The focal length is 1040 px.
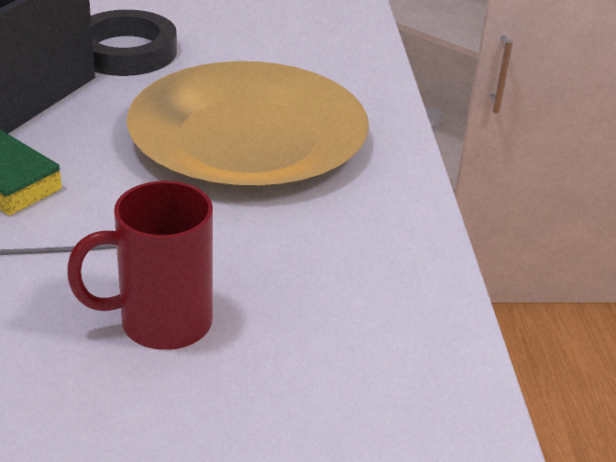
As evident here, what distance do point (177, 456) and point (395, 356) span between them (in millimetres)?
184

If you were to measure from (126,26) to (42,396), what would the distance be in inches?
22.12

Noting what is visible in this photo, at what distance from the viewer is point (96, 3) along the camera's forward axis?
1237 millimetres

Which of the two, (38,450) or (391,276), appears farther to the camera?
(391,276)

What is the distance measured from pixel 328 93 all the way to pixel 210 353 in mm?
378

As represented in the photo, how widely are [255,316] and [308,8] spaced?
56.3 cm

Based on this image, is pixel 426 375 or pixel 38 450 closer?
pixel 38 450

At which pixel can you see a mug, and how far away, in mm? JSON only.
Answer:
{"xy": [157, 264], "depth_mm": 718}

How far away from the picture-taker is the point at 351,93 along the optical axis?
104.3 centimetres

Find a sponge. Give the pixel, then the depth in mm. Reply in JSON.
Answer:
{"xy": [3, 170], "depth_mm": 895}

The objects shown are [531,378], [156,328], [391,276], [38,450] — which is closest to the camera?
[38,450]

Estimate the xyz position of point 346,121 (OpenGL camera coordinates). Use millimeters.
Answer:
(38, 106, -1014)

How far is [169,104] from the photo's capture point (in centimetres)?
103.0

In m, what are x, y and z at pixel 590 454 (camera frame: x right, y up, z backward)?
(0.419, -0.331, -1.565)

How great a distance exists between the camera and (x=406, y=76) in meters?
1.128

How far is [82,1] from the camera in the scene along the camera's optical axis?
102.8 centimetres

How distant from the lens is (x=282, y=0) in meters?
1.269

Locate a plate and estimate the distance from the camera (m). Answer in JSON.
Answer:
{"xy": [247, 123], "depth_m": 1.025}

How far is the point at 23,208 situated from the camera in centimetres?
89.6

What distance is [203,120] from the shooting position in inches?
40.35
